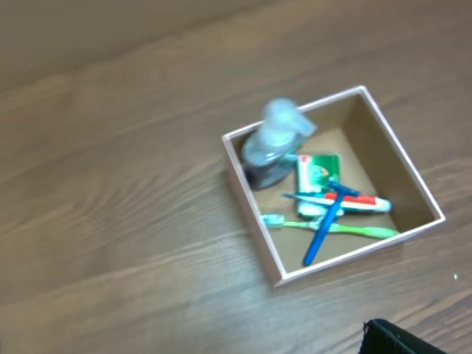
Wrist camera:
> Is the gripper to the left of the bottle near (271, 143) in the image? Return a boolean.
True
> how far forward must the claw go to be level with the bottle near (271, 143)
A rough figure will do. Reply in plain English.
Still 34 centimetres.
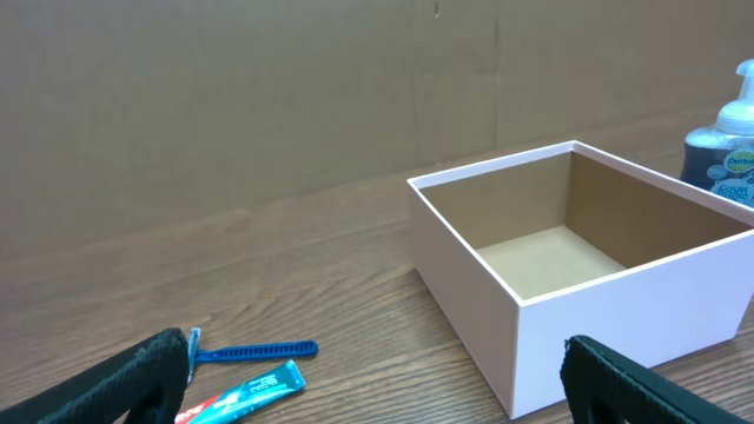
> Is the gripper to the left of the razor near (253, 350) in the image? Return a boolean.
False
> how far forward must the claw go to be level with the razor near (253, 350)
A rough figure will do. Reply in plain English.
Still 17 centimetres.
